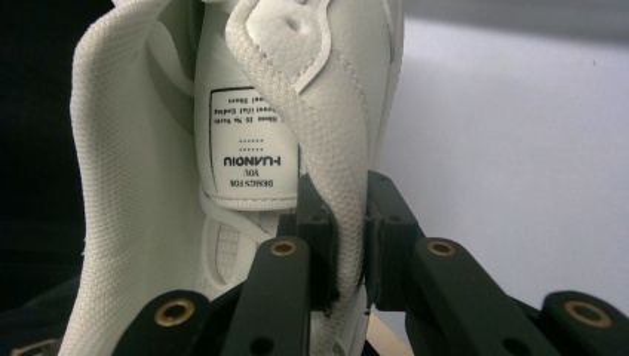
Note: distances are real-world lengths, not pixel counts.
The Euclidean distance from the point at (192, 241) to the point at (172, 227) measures 1.9 cm.
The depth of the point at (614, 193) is 17.4 cm.
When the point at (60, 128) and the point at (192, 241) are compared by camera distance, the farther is the point at (60, 128).
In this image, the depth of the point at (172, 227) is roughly 11.9 cm.
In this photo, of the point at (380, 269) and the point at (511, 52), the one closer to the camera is the point at (380, 269).
